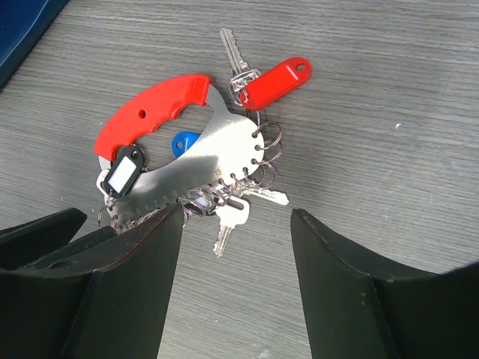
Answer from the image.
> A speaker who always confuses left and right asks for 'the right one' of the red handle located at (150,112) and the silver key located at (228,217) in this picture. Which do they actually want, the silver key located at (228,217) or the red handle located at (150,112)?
The red handle
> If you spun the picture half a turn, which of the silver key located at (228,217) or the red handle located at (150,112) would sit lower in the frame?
The red handle
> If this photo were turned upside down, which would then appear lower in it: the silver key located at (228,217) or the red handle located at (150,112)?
The red handle
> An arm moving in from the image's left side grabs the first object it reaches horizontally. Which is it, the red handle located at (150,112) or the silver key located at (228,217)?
The red handle
